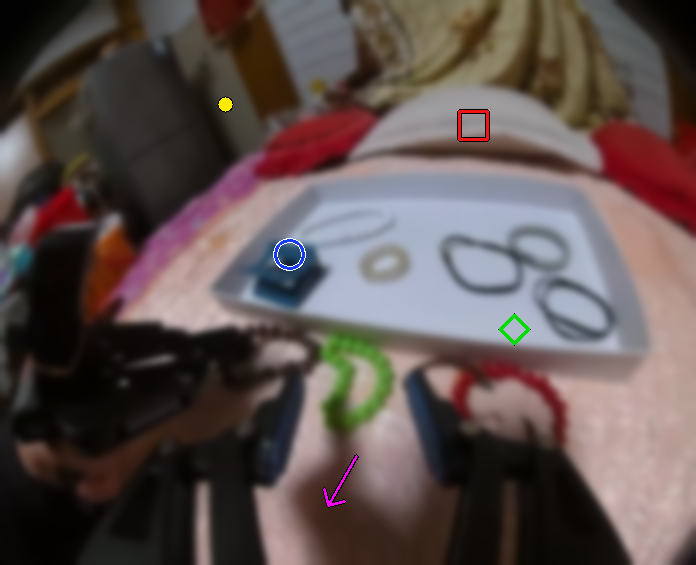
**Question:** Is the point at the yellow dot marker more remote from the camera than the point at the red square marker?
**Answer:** yes

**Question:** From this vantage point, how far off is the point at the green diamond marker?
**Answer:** 5.8 inches

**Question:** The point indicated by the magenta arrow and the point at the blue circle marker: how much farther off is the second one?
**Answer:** 4.6 inches

